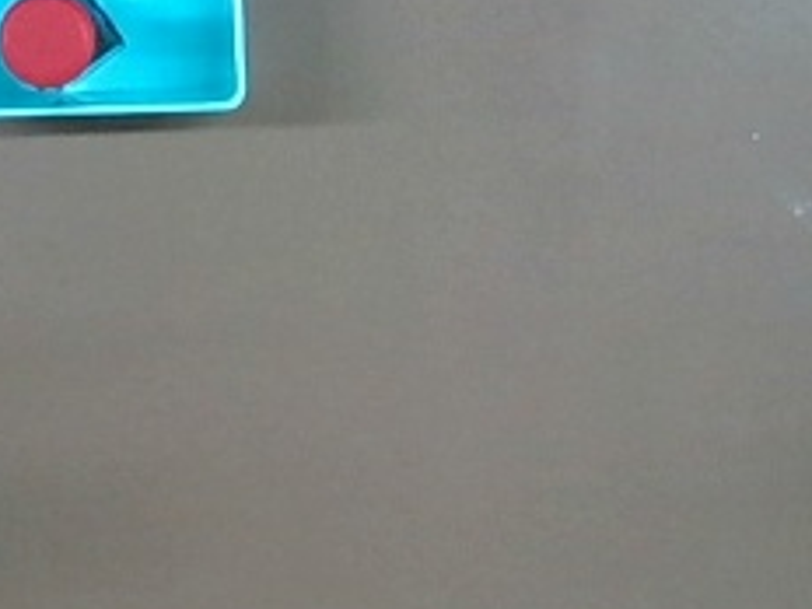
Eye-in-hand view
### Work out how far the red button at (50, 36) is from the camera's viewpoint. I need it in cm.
53.3

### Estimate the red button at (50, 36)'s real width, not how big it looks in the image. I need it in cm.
3.8

